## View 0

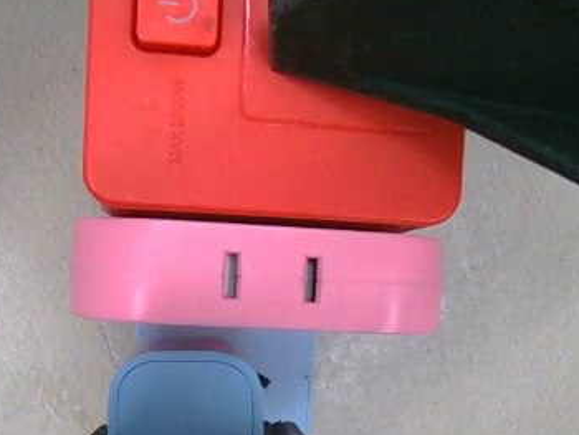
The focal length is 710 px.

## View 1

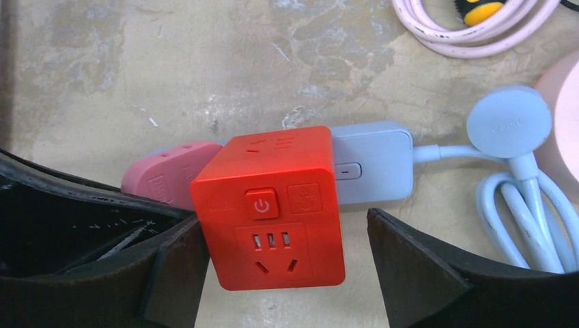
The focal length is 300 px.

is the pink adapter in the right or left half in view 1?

right

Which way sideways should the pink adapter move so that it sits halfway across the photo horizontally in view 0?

right

